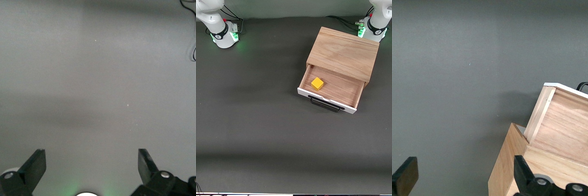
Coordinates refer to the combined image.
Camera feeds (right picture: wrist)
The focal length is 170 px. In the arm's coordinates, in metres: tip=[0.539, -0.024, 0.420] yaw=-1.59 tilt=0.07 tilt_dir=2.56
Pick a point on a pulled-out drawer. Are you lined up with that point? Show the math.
Pulled-out drawer: at (569, 124)
Spot straight below the gripper: (478, 103)
Error right in the image ≈ 0.270 m
Error up in the image ≈ -0.049 m
Image right, in the arm's axes = (cos(yaw), sin(yaw)) = (cos(-1.59), sin(-1.59)) = (-0.019, -1.000)
Image up, in the arm's axes = (-sin(yaw), cos(yaw)) = (1.000, -0.019)
Move = error right × image right + error up × image up = 0.270 × (-0.019, -1.000) + (-0.049) × (1.000, -0.019) = (-0.054, -0.269) m
New position = tip + move = (0.539, -0.024) + (-0.054, -0.269) = (0.485, -0.293) m
Length of the move = √((-0.054)² + (-0.269)²) = 0.274 m
Lined up (within 0.02 m)? 0.274 ≥ 0.02, so no
